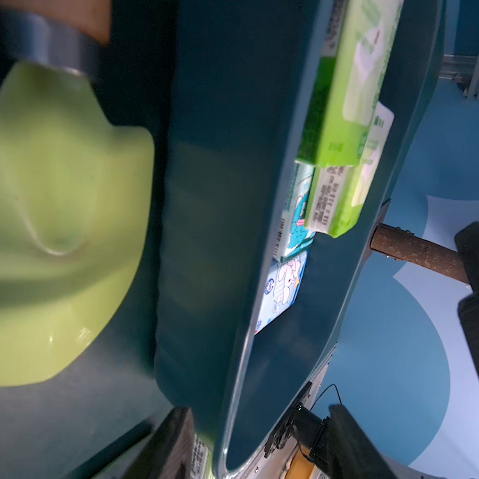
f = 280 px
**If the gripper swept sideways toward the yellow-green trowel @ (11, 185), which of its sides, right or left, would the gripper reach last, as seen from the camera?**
Left.

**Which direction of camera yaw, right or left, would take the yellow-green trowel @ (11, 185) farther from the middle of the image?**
Right.

